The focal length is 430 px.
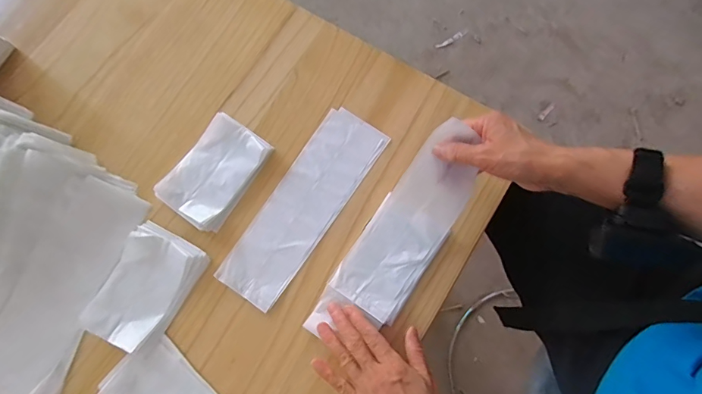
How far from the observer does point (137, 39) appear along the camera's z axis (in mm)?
566

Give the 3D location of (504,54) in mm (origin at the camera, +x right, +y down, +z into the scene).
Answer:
(366, -339, 1038)

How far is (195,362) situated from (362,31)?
0.872 metres

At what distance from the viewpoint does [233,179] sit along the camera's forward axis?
1.705ft

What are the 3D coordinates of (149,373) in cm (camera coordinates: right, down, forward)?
(-21.7, 19.1, 47.0)

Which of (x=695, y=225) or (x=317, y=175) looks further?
(x=317, y=175)

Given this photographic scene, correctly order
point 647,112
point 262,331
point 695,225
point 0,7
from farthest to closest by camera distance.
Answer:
point 647,112, point 0,7, point 262,331, point 695,225

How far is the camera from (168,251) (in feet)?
1.637

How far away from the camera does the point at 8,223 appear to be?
470 millimetres

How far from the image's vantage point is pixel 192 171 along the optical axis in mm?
520

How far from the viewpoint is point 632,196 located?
1.177 ft

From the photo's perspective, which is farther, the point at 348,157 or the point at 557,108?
the point at 557,108

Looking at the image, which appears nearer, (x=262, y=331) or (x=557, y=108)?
(x=262, y=331)

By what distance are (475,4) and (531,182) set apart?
0.831 m

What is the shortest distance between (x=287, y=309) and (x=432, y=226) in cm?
19.1

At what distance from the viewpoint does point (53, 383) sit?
1.548 feet

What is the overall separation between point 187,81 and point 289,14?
15.9 cm

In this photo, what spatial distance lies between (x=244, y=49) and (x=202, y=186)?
190mm

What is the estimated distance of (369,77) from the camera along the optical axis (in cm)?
54.8

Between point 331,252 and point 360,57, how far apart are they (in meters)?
0.248

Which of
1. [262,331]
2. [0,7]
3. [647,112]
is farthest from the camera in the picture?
[647,112]

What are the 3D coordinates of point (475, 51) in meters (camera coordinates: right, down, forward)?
(0.302, -0.353, 1.052)

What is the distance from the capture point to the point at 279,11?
57.2 cm
